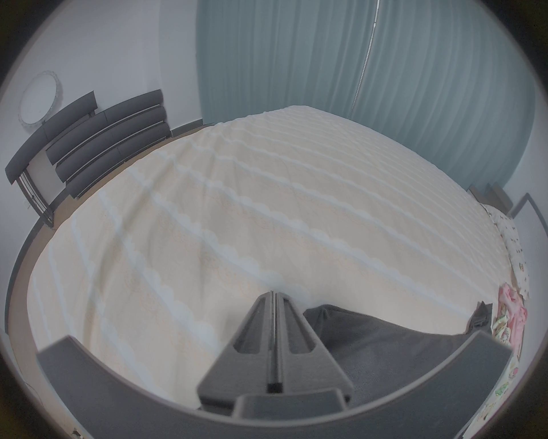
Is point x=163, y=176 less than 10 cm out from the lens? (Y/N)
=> N.
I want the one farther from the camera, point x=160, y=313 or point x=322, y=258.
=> Point x=322, y=258.
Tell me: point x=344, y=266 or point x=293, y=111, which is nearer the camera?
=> Point x=344, y=266.
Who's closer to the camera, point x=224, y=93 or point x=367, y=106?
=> Point x=367, y=106.
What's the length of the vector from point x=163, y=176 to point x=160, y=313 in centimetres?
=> 22.6 cm.
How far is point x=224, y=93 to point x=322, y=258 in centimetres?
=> 190.9 cm.
